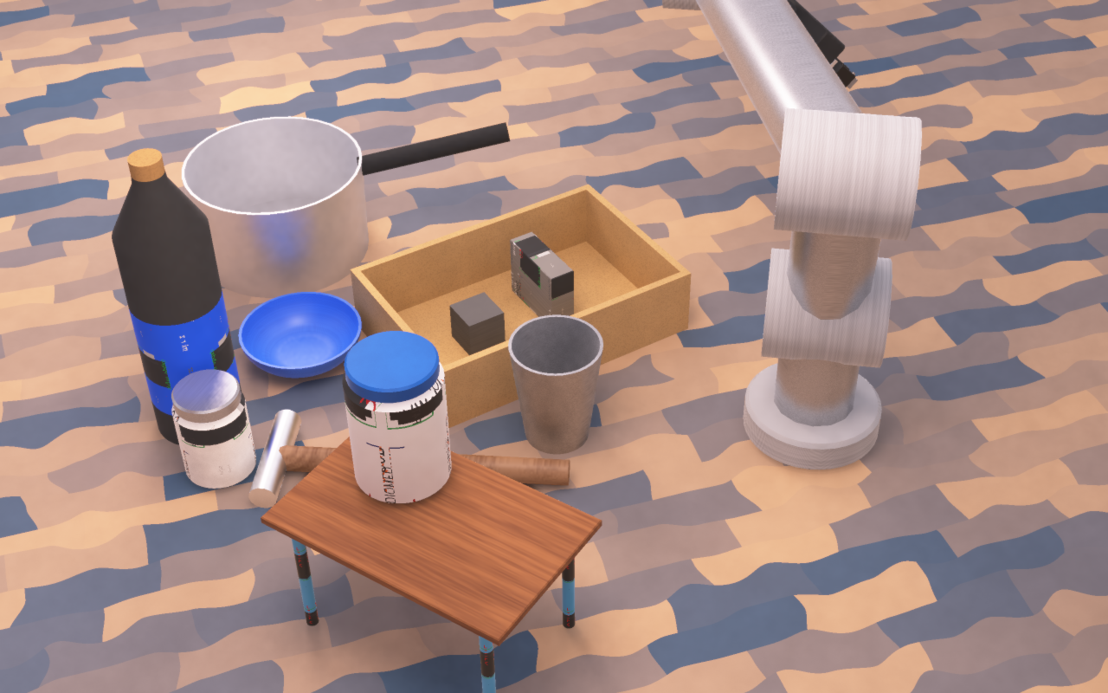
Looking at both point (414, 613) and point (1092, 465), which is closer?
point (414, 613)

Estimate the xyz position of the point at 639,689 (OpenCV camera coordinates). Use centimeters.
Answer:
(7.2, 28.7, 126.4)

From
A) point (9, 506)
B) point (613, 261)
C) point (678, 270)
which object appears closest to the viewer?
point (9, 506)

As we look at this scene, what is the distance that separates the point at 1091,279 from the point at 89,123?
126.4 centimetres

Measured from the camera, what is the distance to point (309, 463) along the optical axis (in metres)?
1.451

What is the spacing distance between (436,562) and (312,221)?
1.823 feet

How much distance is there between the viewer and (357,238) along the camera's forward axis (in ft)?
5.593

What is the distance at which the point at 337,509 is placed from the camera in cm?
124.6

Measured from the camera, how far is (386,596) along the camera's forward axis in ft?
4.414

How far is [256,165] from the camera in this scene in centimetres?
178.7

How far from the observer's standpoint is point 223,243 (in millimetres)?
1647

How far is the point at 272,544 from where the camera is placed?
54.95 inches

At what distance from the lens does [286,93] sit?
79.74 inches

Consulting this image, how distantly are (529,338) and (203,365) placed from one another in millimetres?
313

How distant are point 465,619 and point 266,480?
347 mm

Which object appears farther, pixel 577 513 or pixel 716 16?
pixel 716 16

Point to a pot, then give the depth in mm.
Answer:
(290, 180), 1810 mm

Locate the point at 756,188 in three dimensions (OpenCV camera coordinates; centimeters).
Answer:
(24.8, -19.3, 183.7)
